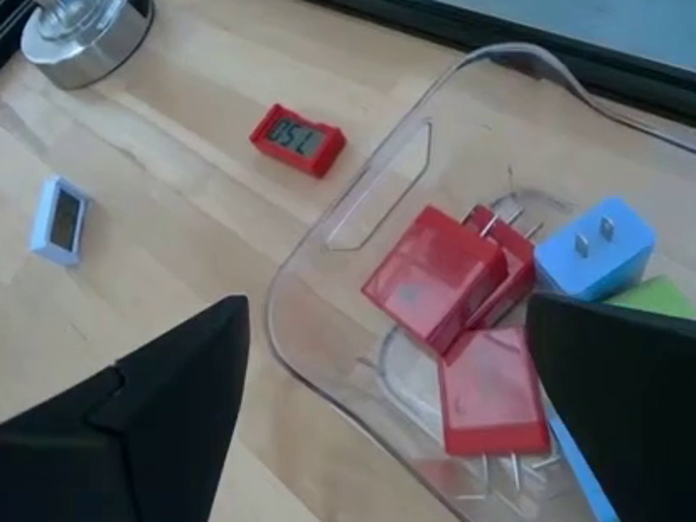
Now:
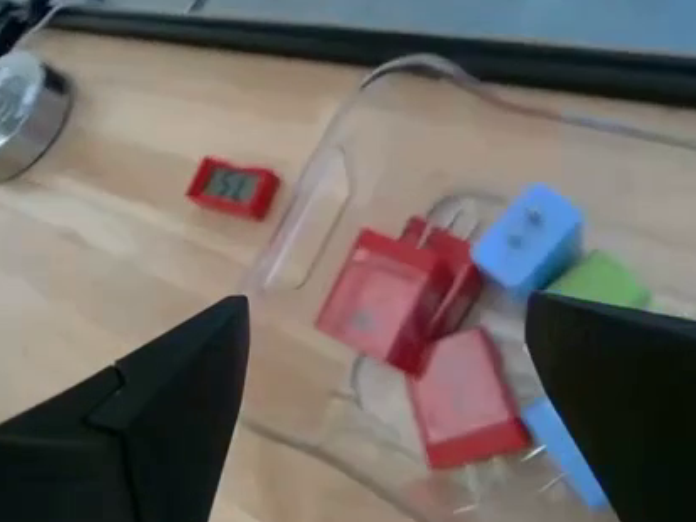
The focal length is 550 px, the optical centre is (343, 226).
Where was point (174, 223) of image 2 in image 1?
[233, 164]
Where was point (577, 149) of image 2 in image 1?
[656, 172]
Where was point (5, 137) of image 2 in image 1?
[82, 46]
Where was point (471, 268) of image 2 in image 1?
[526, 268]
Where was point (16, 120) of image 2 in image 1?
[95, 31]
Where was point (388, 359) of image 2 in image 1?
[427, 339]
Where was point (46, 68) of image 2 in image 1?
out of view
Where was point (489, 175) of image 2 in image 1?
[559, 181]
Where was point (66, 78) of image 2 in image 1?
out of view
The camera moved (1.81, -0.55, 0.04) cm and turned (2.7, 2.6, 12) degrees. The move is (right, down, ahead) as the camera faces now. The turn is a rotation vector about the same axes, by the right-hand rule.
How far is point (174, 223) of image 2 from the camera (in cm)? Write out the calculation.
Match in image 1: (233, 164)
Lens distortion: small
Without the rotation = (233, 164) rotated by (-2.7, -2.6, -12) degrees = (199, 216)
Disparity in x = 199 − 174 = 25 px
Pixels from centre = 199 − 343 = -144 px
Depth = (focal length × move right − pixels from centre × move ahead) / disparity = (550 × 1.81 − (-144) × 0.04) / 25 = (995.5 − (-5.76)) / 25 = 1001.26 / 25 = 40.1 cm
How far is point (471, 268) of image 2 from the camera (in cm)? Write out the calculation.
Match in image 1: (526, 268)
Lens distortion: small
Without the rotation = (526, 268) rotated by (-2.7, -2.6, -12) degrees = (507, 257)
Disparity in x = 507 − 471 = 36 px
Pixels from centre = 507 − 343 = 164 px
Depth = (focal length × move right − pixels from centre × move ahead) / disparity = (550 × 1.81 − 164 × 0.04) / 36 = (995.5 − 6.56) / 36 = 988.94 / 36 = 27.5 cm
